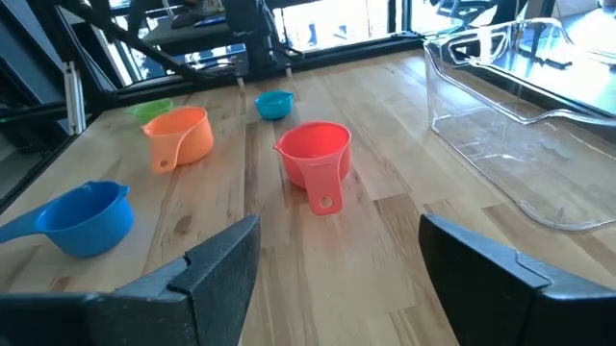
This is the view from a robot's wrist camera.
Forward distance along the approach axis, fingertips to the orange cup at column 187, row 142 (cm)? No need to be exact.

30 cm.

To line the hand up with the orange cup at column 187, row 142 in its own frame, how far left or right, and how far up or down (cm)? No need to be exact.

Left by 18 cm, down by 5 cm.

